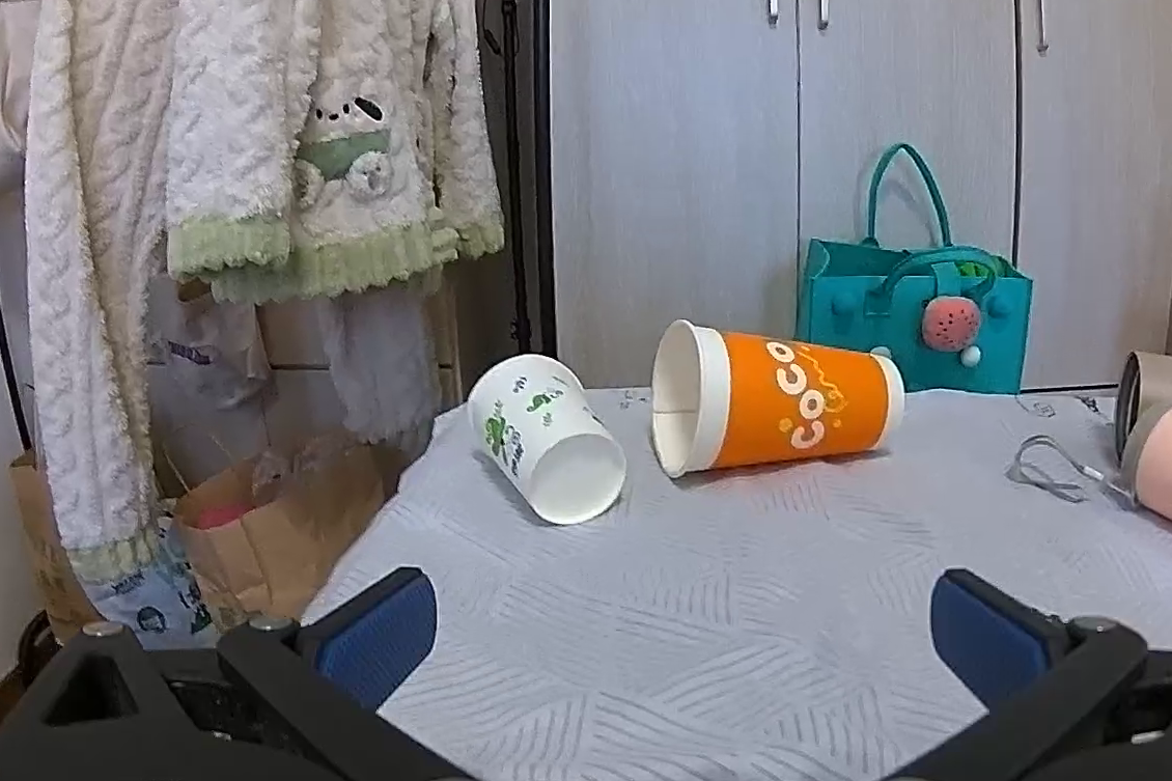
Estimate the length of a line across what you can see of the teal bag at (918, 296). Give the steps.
Physical size: about 29.4 cm
Endpoints: (854, 242), (1021, 381)
Size in pixels = sqrt((1021 - 854)^2 + (381 - 242)^2) = 217 px
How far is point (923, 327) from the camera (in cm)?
91.2
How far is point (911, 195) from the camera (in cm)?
107.0
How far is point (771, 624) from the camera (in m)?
0.30
